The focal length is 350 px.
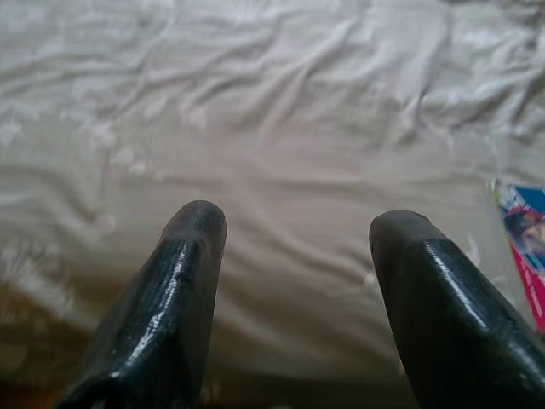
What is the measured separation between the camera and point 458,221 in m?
0.325

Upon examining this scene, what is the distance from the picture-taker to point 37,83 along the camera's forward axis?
360 mm

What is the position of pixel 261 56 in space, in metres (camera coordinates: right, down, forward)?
(-0.014, -0.183, 0.429)

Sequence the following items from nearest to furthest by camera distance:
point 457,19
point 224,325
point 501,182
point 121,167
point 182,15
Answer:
point 224,325
point 121,167
point 501,182
point 182,15
point 457,19

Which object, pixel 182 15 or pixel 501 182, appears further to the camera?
pixel 182 15

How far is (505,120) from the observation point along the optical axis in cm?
41.4

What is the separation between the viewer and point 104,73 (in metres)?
0.380

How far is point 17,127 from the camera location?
32.7 centimetres

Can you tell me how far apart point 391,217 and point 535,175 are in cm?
38.2

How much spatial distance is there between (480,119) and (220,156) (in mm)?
315

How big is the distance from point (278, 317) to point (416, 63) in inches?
15.18

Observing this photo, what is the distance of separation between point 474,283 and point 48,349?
0.352 meters

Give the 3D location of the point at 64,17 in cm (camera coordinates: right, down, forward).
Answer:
(-25.9, -23.0, 42.5)

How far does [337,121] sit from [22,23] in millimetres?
389

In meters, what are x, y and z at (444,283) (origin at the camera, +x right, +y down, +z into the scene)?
(0.032, 0.015, 0.063)

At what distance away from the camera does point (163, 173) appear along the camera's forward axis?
0.318 metres

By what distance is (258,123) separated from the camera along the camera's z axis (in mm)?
365

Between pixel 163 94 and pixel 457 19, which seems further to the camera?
pixel 457 19

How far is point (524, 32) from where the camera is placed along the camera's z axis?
1.798 feet

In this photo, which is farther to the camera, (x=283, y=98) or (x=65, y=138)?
(x=283, y=98)

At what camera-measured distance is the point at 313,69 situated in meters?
0.425

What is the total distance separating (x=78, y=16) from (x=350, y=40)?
0.354 m

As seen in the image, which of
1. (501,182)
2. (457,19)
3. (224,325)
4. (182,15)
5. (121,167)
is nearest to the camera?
(224,325)
